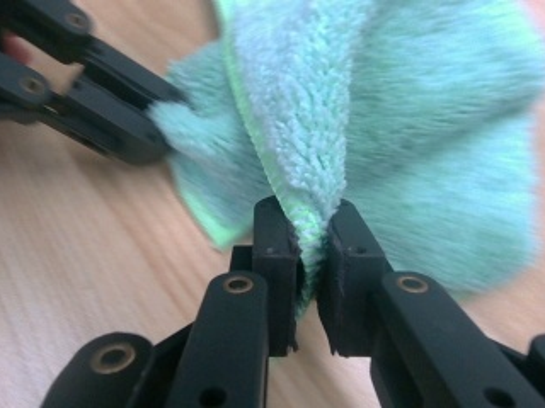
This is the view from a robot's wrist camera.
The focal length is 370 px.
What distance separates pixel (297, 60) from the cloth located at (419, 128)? approximately 4.6 centimetres
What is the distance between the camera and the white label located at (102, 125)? not found
